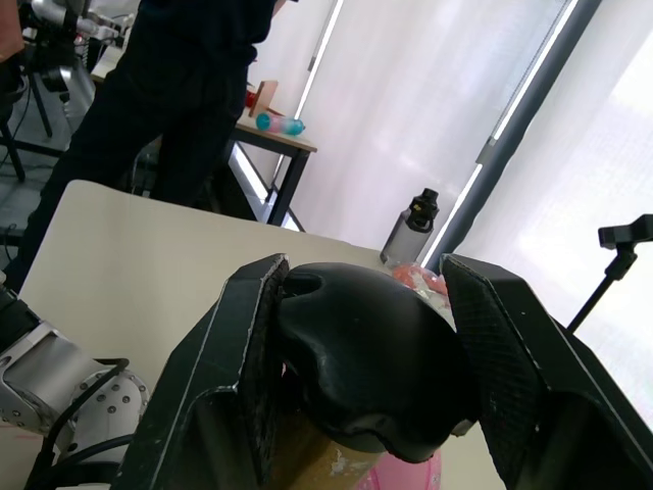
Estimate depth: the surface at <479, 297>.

7.7 centimetres

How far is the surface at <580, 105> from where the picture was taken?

89.6 centimetres

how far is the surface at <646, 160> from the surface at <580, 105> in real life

20.6 centimetres

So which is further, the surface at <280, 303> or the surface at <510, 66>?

the surface at <510, 66>

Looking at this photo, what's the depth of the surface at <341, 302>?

7.9 centimetres

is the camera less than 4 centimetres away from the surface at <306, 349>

no

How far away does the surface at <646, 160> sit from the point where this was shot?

76.2 centimetres

